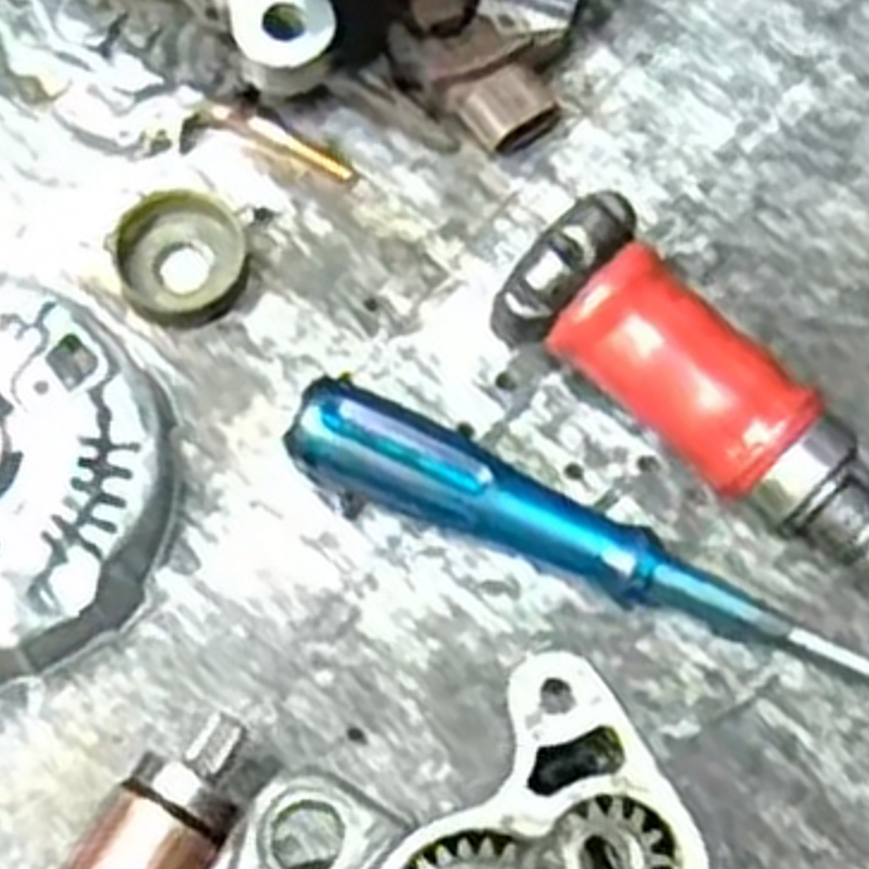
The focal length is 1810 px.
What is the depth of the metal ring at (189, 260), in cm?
52.9
